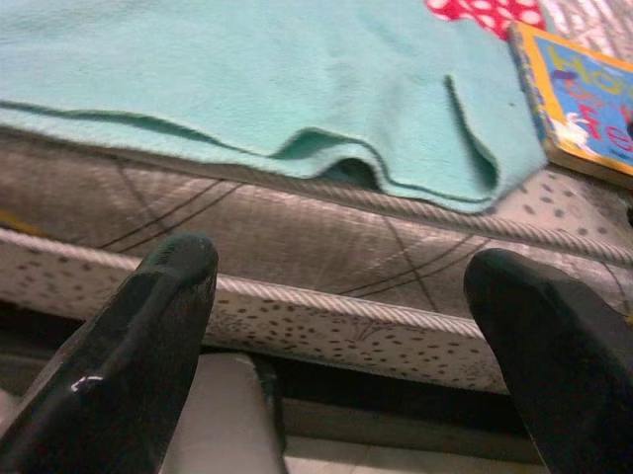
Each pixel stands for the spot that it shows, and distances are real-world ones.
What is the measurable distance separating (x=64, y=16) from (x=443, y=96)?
0.808ft

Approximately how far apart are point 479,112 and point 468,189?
7.9 cm

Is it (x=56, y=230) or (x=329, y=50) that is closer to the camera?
(x=56, y=230)

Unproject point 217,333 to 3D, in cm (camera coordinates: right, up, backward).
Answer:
(-8.2, -7.6, -31.7)

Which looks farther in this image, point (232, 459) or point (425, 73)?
point (425, 73)

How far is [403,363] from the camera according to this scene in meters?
0.337

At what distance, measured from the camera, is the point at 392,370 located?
357 millimetres

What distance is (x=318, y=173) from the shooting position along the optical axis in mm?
214

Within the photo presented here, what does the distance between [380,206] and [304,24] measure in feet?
0.553

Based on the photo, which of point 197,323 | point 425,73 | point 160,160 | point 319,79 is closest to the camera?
point 197,323

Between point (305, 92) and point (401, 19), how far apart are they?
0.513 feet

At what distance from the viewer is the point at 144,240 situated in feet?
0.748

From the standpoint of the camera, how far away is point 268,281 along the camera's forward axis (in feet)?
0.812

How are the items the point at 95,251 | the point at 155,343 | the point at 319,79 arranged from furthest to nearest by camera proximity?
1. the point at 319,79
2. the point at 95,251
3. the point at 155,343

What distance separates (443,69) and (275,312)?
22.3 centimetres

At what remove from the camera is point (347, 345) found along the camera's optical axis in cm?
31.5

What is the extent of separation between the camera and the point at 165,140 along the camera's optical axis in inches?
8.10

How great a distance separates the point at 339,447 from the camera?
1.785 feet

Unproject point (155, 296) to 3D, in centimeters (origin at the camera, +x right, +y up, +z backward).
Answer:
(-2.8, -1.0, -6.8)

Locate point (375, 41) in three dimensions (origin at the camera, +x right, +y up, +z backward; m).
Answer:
(0.041, 0.151, -0.310)

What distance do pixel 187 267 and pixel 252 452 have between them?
0.564 feet

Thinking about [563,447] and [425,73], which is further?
[425,73]

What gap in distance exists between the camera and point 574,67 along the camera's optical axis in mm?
370
